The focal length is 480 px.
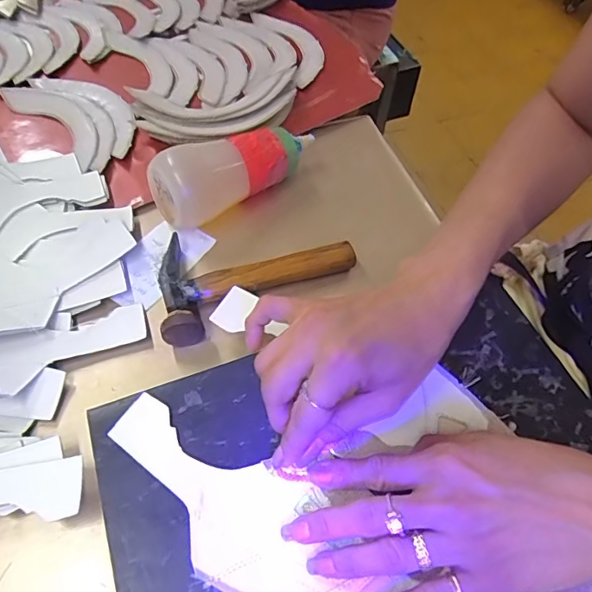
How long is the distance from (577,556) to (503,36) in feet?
7.03

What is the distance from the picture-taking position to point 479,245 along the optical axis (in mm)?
302

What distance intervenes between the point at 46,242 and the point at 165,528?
243 mm

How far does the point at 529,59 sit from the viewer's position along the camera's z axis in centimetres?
187.5

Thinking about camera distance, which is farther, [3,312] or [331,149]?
[331,149]

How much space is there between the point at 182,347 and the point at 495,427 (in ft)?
0.70

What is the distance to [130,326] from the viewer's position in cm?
35.6

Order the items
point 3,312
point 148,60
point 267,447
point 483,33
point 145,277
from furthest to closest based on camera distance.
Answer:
point 483,33 > point 148,60 > point 145,277 > point 3,312 > point 267,447

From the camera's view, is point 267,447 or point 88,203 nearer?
point 267,447

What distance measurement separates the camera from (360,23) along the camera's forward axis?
0.81 meters

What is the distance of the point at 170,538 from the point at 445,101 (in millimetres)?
1779

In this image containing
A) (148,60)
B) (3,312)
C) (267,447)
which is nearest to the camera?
(267,447)

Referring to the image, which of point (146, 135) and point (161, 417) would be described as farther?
point (146, 135)

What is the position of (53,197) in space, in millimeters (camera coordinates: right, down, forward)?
(-211, -86, 406)

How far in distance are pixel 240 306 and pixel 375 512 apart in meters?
0.16

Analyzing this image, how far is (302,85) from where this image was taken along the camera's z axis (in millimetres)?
517

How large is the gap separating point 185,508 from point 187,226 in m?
0.22

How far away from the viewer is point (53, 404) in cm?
31.9

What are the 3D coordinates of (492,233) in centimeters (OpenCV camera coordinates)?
(12.1, -3.9, 30.7)

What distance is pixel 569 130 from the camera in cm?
34.5

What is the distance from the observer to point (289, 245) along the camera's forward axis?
1.381 feet

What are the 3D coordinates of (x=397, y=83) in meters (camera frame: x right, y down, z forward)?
(0.211, -0.444, 1.007)

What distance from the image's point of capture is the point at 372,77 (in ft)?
1.75
